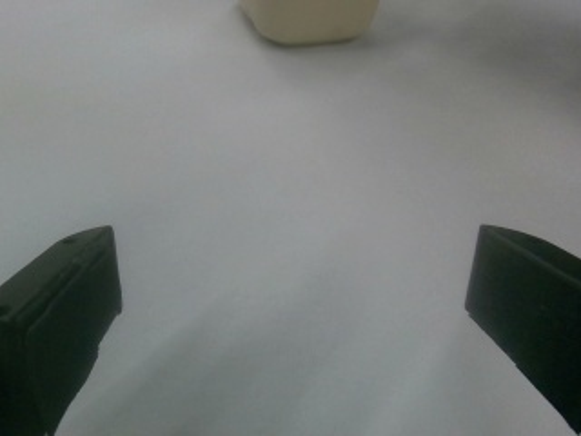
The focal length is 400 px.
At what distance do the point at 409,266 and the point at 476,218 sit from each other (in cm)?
4.7

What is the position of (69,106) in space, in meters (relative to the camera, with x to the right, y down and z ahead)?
(-0.112, -0.057, 0.190)

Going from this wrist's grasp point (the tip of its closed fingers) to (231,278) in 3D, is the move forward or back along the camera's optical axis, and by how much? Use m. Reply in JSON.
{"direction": "forward", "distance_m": 0.032}

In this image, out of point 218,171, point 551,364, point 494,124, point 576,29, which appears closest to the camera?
point 551,364

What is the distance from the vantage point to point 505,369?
0.468 feet

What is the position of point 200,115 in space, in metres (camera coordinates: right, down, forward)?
(-0.047, -0.053, 0.201)

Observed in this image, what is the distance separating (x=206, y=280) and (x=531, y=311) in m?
0.101

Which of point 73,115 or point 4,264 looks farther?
point 73,115

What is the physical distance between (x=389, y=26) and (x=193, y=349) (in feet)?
0.883

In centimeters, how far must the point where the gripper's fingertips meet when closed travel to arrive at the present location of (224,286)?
4.2

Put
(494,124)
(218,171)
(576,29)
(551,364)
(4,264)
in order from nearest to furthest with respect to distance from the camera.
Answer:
(551,364), (4,264), (218,171), (494,124), (576,29)

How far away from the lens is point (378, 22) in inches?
11.67

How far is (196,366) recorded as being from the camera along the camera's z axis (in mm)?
124

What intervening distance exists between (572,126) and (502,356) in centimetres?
17.1

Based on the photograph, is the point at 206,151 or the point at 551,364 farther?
the point at 206,151

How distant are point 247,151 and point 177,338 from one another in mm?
96

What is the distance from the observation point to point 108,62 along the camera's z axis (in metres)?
0.218

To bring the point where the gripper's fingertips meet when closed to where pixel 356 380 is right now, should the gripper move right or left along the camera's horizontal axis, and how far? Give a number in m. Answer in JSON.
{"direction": "right", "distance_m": 0.022}

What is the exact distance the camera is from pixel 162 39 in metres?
0.241

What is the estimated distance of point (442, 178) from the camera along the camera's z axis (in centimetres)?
19.9

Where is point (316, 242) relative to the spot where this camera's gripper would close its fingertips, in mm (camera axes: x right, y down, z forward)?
(11, 2, 49)

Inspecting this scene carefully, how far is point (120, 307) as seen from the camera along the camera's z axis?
9.1 cm

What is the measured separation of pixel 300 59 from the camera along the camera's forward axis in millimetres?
249

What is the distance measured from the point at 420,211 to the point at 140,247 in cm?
12.2

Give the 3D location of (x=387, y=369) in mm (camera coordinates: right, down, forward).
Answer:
(32, 51, 135)

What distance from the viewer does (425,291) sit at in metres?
0.157

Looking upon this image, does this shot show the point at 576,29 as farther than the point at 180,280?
Yes
